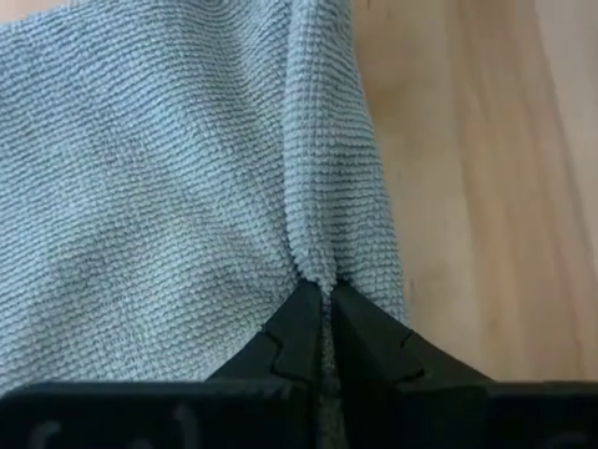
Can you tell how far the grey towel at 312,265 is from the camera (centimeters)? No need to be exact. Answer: 10
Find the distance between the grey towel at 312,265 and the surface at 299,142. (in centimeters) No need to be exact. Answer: 3
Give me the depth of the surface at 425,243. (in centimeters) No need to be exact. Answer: 11
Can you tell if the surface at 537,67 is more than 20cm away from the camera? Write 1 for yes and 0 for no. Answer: 0
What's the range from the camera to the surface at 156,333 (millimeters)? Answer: 105
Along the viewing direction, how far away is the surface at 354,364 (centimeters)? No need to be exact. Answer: 8
